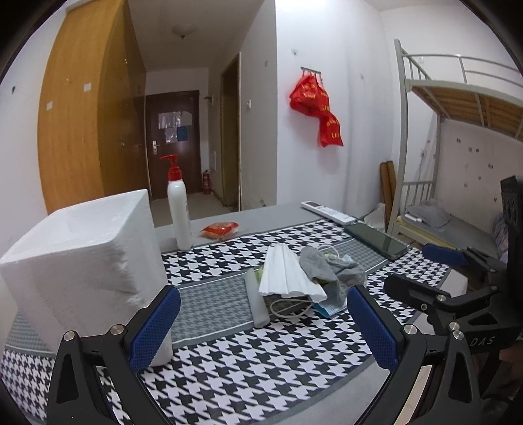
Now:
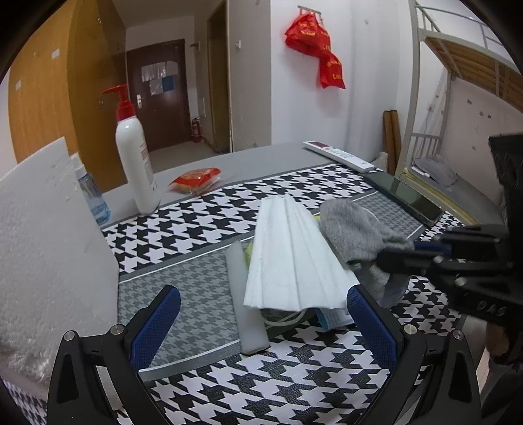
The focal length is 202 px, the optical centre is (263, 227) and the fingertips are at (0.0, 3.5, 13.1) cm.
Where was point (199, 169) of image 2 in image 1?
[223, 222]
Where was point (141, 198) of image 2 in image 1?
[183, 239]
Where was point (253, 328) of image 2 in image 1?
[261, 312]
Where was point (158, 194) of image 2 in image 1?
[193, 238]
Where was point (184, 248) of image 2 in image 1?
[216, 273]
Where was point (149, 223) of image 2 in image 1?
[187, 257]
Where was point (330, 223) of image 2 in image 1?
[304, 262]
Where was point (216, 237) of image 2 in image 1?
[237, 268]
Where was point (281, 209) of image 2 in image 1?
[280, 252]
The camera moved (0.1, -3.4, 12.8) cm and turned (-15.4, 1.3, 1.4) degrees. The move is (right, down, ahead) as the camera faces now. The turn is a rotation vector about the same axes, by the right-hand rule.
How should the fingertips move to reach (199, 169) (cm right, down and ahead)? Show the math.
Same point in image 1: (223, 222)
Lens distortion: too large to triangulate
Depth ≈ 32.4 cm
Right of the camera ≈ -10.8 cm
Down from the camera ≈ -9.9 cm
Offset = (right, down, depth) − fingertips = (-10.8, -9.9, 32.4) − (0.0, 3.5, 13.1) = (-10.8, -13.4, 19.3) cm
Would the fingertips close on that exact spot? no
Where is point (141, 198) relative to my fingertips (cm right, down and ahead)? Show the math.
Same point in image 1: (183, 239)
Lens distortion: too large to triangulate
Depth ≈ 25.2 cm
Right of the camera ≈ -17.7 cm
Down from the camera ≈ -4.2 cm
Offset = (right, down, depth) − fingertips = (-17.7, -4.2, 25.2) − (0.0, 3.5, 13.1) = (-17.7, -7.7, 12.1) cm
Would the fingertips close on that exact spot? no
